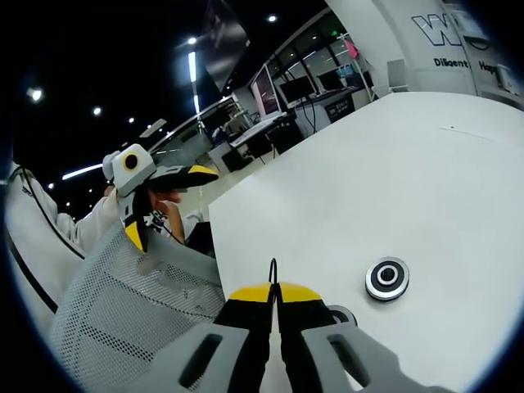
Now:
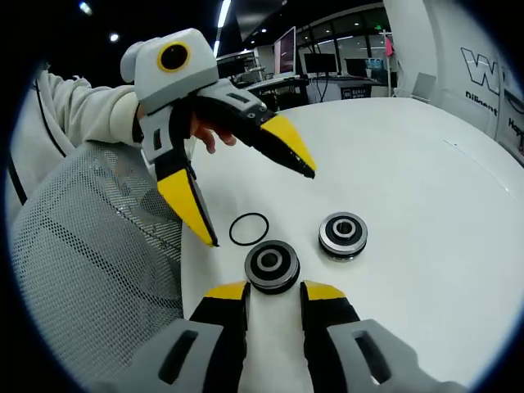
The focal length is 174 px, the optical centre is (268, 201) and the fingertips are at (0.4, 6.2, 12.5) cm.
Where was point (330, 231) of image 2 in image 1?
[375, 280]
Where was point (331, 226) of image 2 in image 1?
[375, 275]
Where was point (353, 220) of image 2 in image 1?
[394, 264]
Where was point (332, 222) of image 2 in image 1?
[375, 271]
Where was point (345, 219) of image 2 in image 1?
[387, 266]
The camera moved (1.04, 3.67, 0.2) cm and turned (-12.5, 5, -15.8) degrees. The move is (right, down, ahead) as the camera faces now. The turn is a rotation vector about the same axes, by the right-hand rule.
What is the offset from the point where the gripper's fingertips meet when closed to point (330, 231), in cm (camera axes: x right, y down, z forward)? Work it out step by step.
Same point in image 1: (375, 280)
Lens distortion: too large to triangulate
Depth ~ 13.4 cm
Right of the camera ~ 5.0 cm
Down from the camera ~ 2.4 cm
From the fingertips = (right, down, depth) - fingertips = (5.0, 2.4, 13.4) - (0.4, 6.2, 12.5) = (4.6, -3.8, 0.9) cm
Between the fingers? no
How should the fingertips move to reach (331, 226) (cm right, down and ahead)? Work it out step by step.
Same point in image 1: (375, 275)
Lens distortion: too large to triangulate
Depth ~ 13.7 cm
Right of the camera ~ 5.2 cm
Down from the camera ~ 2.0 cm
From the fingertips = (right, down, depth) - fingertips = (5.2, 2.0, 13.7) - (0.4, 6.2, 12.5) = (4.8, -4.2, 1.2) cm
Between the fingers? no
